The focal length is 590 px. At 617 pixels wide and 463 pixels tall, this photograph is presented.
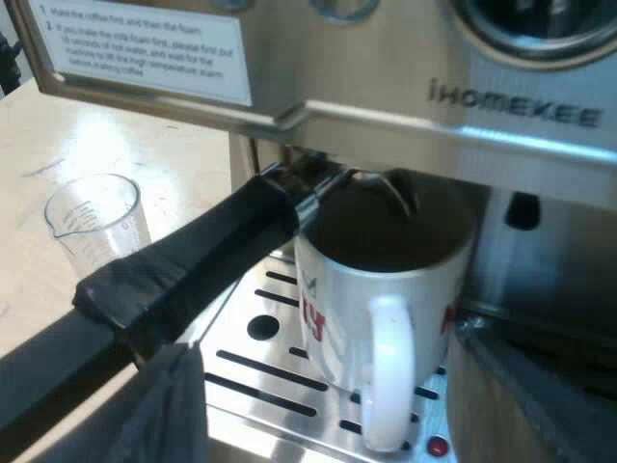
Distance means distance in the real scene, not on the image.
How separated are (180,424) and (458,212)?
184mm

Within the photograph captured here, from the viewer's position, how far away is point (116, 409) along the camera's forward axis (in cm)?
9.0

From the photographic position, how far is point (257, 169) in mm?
320

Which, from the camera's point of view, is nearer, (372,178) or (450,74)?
(450,74)

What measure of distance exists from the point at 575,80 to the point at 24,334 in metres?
0.395

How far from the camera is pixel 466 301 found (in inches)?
13.40

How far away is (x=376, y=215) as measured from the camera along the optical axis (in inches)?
10.18

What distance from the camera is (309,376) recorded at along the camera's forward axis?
0.313 m

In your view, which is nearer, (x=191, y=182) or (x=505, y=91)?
(x=505, y=91)

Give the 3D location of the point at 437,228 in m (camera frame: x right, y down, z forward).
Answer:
(0.053, -0.006, 0.260)

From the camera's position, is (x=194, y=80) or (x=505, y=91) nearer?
(x=505, y=91)

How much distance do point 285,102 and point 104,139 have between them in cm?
46.5

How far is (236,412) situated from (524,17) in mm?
236

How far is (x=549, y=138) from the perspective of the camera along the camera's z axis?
0.459 ft

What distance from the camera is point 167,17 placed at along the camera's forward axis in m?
0.157

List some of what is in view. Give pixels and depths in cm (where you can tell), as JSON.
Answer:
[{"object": "measuring glass", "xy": [95, 221]}, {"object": "mug", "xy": [386, 279], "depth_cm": 23.7}, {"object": "instruction label", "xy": [144, 43], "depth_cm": 16.6}, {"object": "espresso machine", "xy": [462, 106], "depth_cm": 14.3}]

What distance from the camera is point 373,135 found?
0.518 ft

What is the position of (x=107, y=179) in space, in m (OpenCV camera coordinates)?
(-0.124, -0.037, 0.352)
